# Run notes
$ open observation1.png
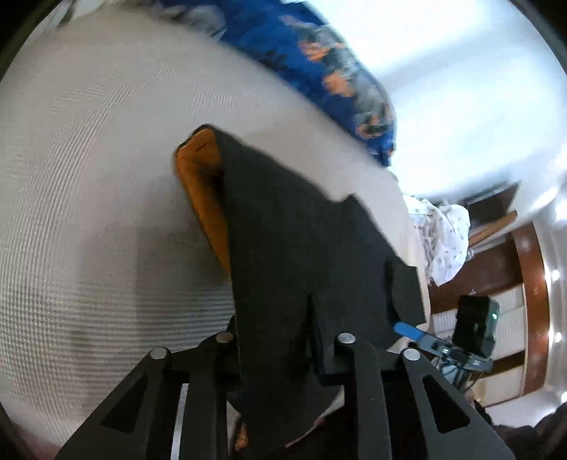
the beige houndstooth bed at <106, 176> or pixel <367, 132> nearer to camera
The beige houndstooth bed at <106, 176>
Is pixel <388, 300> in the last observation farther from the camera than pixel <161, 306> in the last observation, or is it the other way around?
Pixel <388, 300> in the last observation
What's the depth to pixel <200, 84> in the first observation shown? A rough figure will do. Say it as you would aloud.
One hundred eighty-six millimetres
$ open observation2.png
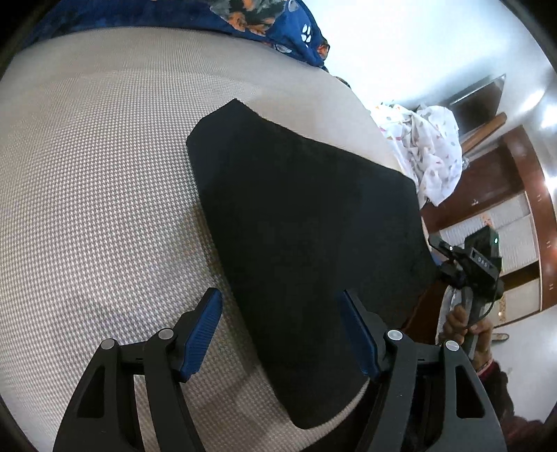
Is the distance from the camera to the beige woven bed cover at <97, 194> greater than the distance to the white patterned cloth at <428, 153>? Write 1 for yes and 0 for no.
0
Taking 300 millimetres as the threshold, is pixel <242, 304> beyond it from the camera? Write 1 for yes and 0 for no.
0
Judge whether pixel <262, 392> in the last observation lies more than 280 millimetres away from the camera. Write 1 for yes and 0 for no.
0
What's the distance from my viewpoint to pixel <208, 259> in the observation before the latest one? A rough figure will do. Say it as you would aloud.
One hundred forty-two millimetres
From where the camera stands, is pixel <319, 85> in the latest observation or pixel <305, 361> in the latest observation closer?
Pixel <305, 361> in the latest observation
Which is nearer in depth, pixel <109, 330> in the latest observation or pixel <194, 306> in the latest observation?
Pixel <109, 330> in the latest observation
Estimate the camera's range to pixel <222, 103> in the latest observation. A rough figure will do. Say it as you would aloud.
One hundred eighty-nine millimetres
